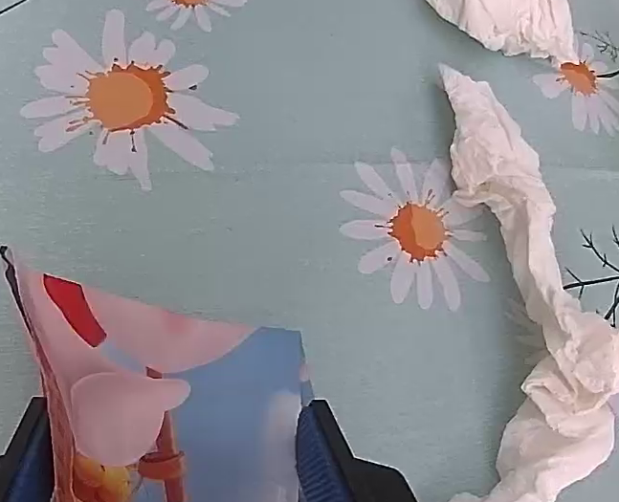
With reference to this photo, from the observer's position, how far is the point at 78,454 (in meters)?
0.105

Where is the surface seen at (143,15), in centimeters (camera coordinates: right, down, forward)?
(-5.5, -8.4, 19.0)

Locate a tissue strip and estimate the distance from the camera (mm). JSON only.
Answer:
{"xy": [531, 258], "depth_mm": 162}

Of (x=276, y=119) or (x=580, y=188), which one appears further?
(x=580, y=188)

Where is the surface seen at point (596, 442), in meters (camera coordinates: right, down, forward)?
(0.088, 0.054, 0.154)

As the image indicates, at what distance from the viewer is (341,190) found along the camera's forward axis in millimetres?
188

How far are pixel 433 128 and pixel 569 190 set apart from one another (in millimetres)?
64

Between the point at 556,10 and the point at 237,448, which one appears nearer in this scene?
the point at 237,448

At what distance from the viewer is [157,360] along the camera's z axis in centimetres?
12.6

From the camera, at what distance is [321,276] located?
0.176 metres

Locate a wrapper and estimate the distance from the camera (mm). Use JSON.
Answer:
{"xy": [166, 411], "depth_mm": 119}

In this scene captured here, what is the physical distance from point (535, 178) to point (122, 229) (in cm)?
12.7

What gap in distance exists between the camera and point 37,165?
0.161m

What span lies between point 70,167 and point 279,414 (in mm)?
96

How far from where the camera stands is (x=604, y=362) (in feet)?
0.493

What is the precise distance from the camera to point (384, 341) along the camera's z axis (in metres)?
0.176

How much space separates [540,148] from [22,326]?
198mm

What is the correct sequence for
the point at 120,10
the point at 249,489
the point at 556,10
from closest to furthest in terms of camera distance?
the point at 249,489, the point at 120,10, the point at 556,10

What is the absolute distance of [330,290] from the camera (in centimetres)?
17.6
